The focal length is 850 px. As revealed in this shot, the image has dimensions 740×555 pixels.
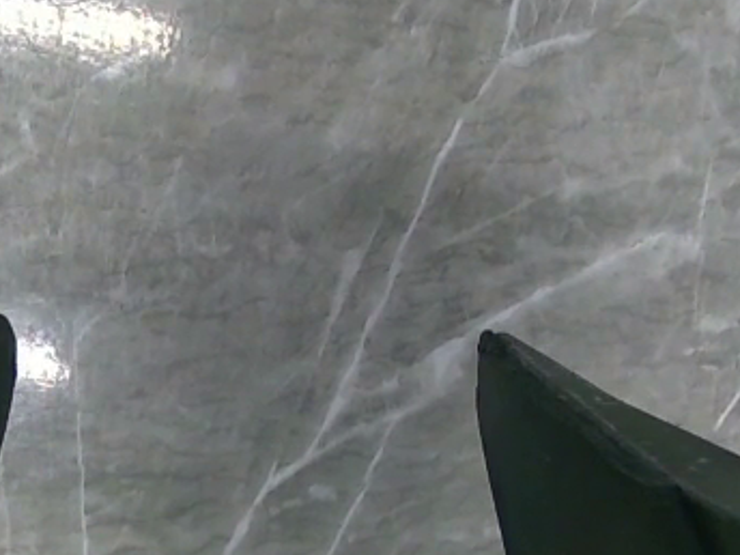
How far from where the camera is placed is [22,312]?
0.233 m

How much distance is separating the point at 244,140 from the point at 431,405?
0.332ft

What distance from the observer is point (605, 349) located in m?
0.281

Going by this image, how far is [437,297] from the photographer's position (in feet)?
0.863

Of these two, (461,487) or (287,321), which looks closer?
(287,321)

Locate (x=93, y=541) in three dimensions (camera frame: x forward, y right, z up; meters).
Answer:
(0.251, -0.084, -0.080)

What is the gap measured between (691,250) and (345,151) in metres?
0.118

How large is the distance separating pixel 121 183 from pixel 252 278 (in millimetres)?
47

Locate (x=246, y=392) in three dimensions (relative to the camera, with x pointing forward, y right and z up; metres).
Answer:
(0.254, -0.038, -0.035)

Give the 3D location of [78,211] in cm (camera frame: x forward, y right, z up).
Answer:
(23.1, -8.3, 1.9)

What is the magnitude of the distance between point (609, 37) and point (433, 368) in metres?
0.114

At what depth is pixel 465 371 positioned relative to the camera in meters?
0.270

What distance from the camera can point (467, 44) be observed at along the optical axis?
0.250 metres

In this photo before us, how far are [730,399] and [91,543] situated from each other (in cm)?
21.3

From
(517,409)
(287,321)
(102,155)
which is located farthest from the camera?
(287,321)

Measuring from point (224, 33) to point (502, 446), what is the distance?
14.8 centimetres

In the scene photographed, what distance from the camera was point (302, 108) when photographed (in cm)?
24.1

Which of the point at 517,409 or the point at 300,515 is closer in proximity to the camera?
the point at 517,409

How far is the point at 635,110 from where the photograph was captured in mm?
267

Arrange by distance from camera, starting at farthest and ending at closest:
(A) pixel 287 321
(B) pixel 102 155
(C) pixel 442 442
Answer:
(C) pixel 442 442
(A) pixel 287 321
(B) pixel 102 155

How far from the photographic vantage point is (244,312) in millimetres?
249

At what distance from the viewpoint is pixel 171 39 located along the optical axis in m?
0.229
